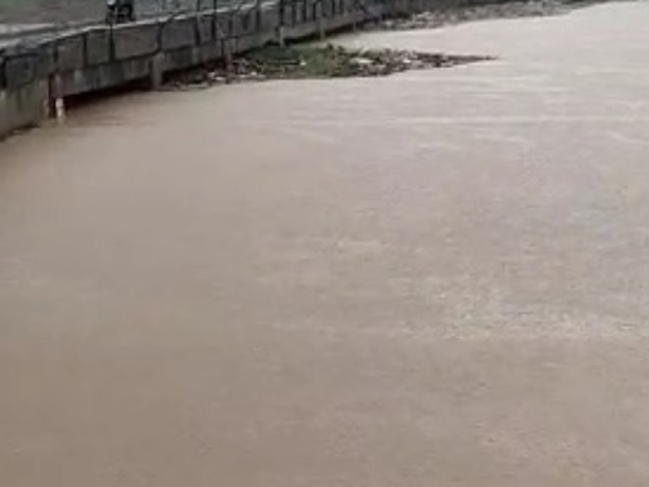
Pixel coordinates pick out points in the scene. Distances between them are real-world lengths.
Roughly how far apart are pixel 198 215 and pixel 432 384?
15.7ft

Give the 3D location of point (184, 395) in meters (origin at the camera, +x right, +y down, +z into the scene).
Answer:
(-0.71, 0.77, 7.46)

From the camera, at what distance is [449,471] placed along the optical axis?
21.0ft

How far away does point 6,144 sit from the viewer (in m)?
16.5

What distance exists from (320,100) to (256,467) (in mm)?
14192

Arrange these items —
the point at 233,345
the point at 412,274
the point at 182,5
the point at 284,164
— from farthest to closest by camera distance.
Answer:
the point at 182,5 > the point at 284,164 > the point at 412,274 > the point at 233,345

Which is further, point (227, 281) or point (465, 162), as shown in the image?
point (465, 162)

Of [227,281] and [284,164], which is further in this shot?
[284,164]

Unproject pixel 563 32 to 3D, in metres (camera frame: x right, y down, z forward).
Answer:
(5.44, -4.79, 33.93)

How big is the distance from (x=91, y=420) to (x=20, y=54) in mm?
11243

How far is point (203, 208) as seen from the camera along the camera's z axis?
12289 millimetres

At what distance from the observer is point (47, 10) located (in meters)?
41.5

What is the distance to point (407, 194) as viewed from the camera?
1282cm

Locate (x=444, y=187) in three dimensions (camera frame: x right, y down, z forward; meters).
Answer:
(1.06, -0.50, 13.15)

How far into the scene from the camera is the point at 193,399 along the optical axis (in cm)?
741

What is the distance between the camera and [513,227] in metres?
11.4

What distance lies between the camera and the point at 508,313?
8.92 meters

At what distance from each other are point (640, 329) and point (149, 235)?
13.8 ft

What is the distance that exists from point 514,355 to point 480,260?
7.63ft

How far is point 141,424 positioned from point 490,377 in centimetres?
189

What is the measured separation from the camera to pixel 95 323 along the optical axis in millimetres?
8730

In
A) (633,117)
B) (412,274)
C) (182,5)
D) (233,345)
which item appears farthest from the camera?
(182,5)

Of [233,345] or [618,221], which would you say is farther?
[618,221]
